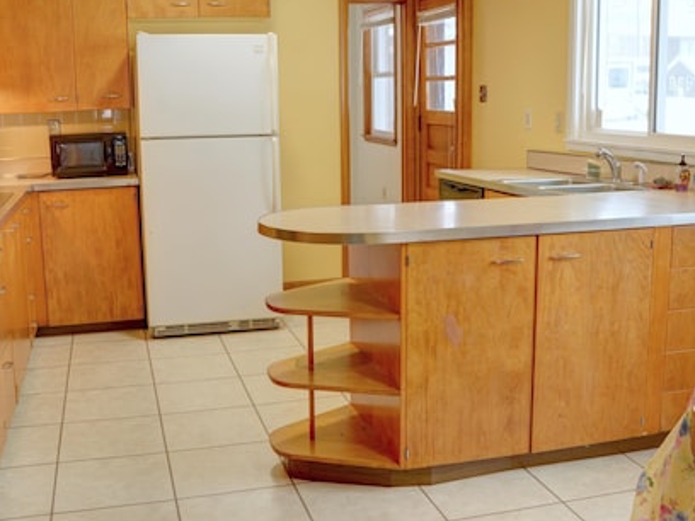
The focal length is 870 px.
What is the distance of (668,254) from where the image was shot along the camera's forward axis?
3038 millimetres

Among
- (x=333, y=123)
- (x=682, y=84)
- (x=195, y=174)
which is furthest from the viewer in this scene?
(x=333, y=123)

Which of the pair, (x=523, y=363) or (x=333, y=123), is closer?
(x=523, y=363)

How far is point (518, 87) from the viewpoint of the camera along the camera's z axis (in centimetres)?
504

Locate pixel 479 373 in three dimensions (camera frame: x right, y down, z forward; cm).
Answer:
(44, 37, 290)

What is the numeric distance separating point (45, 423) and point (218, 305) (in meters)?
1.38

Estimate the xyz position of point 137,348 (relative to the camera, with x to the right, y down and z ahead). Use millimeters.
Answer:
(-1111, 462, 4583)

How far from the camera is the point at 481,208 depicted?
3.17 m

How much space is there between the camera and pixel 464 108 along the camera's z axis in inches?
220

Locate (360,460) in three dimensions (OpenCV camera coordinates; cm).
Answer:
(4, 67, 293)

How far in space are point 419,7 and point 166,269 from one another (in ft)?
9.88

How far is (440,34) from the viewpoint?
612 centimetres

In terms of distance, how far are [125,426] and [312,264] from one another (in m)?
2.25

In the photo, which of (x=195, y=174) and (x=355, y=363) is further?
(x=195, y=174)

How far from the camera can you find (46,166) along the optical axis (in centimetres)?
508

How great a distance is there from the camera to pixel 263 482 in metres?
2.99

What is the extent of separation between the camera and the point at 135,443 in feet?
11.0

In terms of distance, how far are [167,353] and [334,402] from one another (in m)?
1.15

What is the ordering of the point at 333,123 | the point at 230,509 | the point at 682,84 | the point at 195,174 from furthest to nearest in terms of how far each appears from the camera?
the point at 333,123, the point at 195,174, the point at 682,84, the point at 230,509

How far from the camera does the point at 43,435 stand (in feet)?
11.2

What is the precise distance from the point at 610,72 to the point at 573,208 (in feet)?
4.98

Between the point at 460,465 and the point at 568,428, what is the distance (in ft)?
1.32
